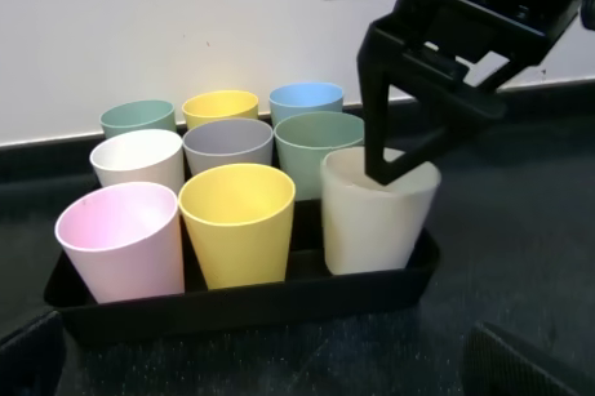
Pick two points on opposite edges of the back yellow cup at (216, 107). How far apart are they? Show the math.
Physical size ≈ 7.4 cm
Edge pixels: (184, 113), (258, 101)
Size in the image = √((258 - 184)² + (113 - 101)²) = 75 px
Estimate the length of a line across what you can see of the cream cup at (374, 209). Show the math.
Physical size ≈ 6.3 cm
Edge pixels: (321, 211), (428, 208)
Size in the image = √((428 - 321)² + (211 - 208)²) = 107 px
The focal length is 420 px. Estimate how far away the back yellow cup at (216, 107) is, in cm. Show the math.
Depth = focal length · physical size / size in the image = 420 · 7.4 / 75 = 41.4 cm
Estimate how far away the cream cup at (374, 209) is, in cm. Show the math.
Depth = focal length · physical size / size in the image = 420 · 6.3 / 107 = 24.7 cm
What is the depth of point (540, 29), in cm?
16.5
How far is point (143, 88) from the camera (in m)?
0.455
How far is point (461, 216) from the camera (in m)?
0.364
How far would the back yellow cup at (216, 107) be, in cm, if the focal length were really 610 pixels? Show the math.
Depth = focal length · physical size / size in the image = 610 · 7.4 / 75 = 60.2 cm
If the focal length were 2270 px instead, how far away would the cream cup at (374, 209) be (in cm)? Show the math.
Depth = focal length · physical size / size in the image = 2270 · 6.3 / 107 = 133.7 cm
